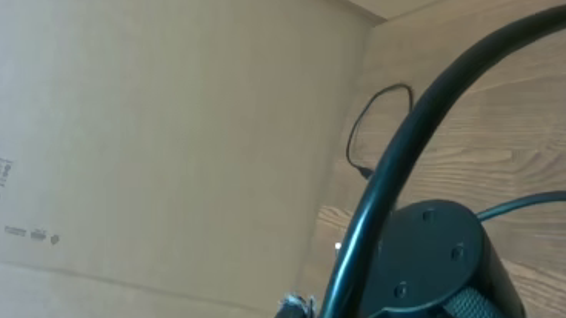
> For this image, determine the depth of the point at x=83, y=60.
32.8 in
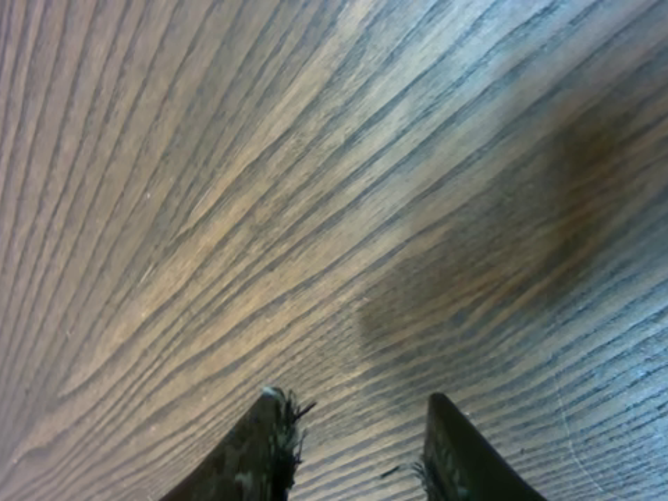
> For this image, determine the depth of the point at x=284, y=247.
5.3 in
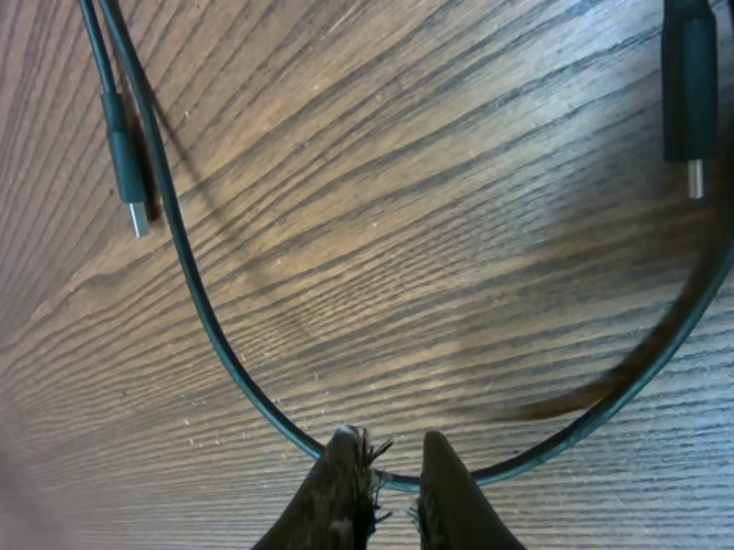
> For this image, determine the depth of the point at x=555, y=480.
5.2 in
